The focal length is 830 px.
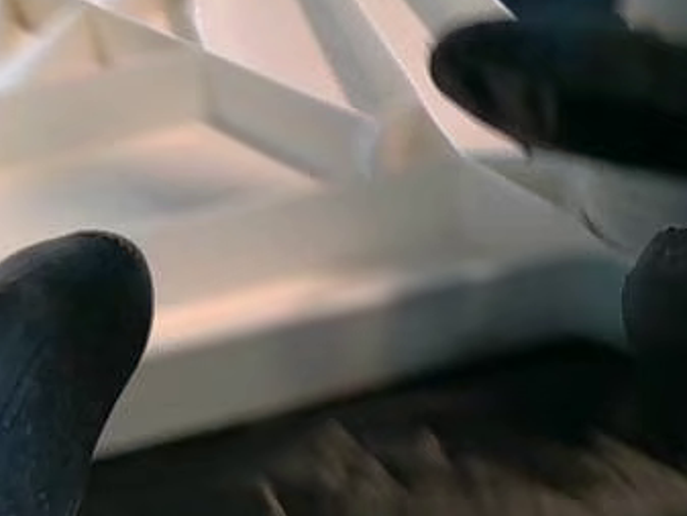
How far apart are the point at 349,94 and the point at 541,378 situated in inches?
4.68

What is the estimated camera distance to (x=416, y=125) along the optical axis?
22.4 centimetres

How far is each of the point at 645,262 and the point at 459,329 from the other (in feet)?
0.32

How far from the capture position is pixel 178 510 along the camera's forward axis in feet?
0.60

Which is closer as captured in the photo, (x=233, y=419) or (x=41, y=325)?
(x=41, y=325)

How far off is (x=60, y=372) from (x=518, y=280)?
13.2cm

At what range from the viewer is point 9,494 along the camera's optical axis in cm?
6.7

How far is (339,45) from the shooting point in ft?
0.95

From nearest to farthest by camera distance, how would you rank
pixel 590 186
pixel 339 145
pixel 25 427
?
pixel 25 427 → pixel 590 186 → pixel 339 145

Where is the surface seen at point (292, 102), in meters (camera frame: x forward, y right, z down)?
(0.249, -0.015, -0.047)

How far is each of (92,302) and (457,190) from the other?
0.13 meters

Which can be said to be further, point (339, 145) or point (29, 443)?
point (339, 145)

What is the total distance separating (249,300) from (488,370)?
6.0 cm

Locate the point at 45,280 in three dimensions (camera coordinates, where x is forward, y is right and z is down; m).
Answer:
(0.080, -0.029, 0.002)

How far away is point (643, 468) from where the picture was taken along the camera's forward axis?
0.581 ft

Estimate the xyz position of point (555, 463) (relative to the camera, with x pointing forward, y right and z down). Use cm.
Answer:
(18.0, 4.5, 4.3)

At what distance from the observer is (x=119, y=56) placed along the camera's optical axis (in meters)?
0.32

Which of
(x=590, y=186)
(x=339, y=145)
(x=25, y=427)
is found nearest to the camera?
(x=25, y=427)

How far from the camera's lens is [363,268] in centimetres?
20.9

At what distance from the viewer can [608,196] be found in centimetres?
17.2

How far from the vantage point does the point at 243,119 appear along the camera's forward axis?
26.6cm

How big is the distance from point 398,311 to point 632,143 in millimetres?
66
